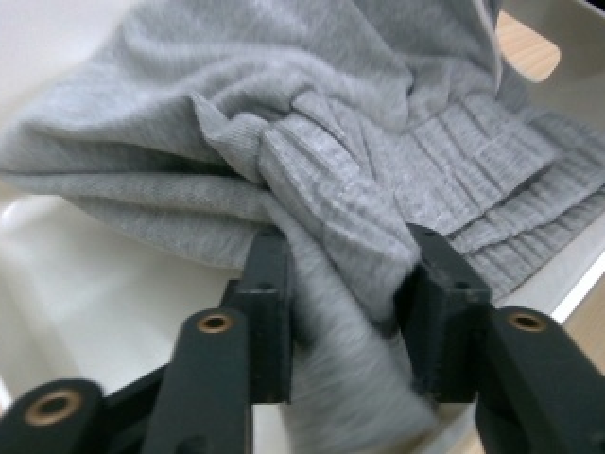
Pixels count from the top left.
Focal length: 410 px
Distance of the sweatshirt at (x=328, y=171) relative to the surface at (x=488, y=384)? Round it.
2 inches
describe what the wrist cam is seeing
A black two-jaw gripper is closed around a bunched grey garment with ribbed edging, over a white tub on a light wood-look surface.
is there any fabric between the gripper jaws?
Yes, there is.
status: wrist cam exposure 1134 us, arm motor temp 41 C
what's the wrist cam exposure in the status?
The wrist cam exposure is 1134 us.
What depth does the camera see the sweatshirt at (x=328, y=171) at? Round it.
4 inches
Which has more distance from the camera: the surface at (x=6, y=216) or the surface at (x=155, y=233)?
the surface at (x=6, y=216)
